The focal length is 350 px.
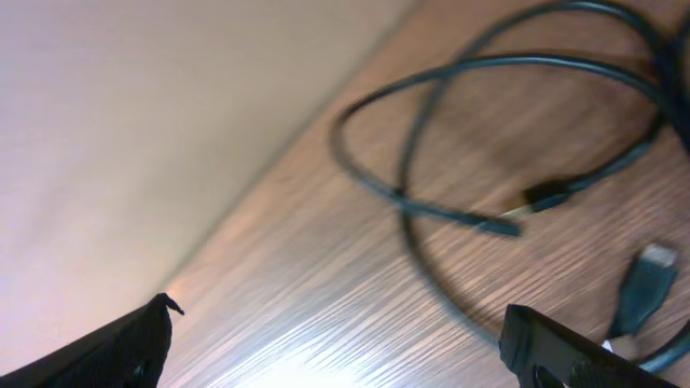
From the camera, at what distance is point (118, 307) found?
339mm

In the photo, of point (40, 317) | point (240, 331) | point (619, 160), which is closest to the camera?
point (619, 160)

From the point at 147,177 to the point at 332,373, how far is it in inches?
7.24

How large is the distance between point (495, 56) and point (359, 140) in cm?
9.9

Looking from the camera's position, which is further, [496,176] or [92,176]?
[92,176]

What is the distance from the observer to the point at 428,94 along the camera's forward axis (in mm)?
226

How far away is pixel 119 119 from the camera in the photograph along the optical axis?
0.672ft

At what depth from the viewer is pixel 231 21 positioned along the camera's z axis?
0.196 meters

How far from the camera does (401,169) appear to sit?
0.225 metres

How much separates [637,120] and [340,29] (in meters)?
0.176

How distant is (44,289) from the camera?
273 mm

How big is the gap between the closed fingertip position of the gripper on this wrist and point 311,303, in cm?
15.5

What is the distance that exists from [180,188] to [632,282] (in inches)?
11.05

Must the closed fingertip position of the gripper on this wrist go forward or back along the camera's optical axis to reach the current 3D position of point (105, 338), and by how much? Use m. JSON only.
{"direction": "back", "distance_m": 0.025}

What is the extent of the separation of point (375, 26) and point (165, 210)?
214mm

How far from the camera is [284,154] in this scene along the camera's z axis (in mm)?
284

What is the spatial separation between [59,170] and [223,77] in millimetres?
113

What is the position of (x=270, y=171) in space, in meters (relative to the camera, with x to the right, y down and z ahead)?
(-0.059, -0.017, 0.288)

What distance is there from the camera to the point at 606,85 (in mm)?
173

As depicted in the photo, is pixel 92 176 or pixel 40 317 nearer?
pixel 92 176

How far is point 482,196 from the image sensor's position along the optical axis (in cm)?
19.6

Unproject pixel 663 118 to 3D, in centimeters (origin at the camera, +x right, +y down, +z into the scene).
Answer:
(14.8, -3.5, 15.9)

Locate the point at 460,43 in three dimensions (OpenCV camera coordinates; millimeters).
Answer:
(76, -95, 220)

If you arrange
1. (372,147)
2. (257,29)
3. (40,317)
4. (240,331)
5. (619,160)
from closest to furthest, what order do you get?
1. (619,160)
2. (257,29)
3. (372,147)
4. (240,331)
5. (40,317)

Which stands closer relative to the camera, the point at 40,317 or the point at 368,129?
the point at 368,129

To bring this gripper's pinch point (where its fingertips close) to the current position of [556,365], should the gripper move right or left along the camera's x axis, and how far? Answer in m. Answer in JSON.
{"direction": "right", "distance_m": 0.047}

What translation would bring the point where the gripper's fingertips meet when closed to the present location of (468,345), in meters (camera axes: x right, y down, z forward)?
(0.067, 0.046, 0.089)
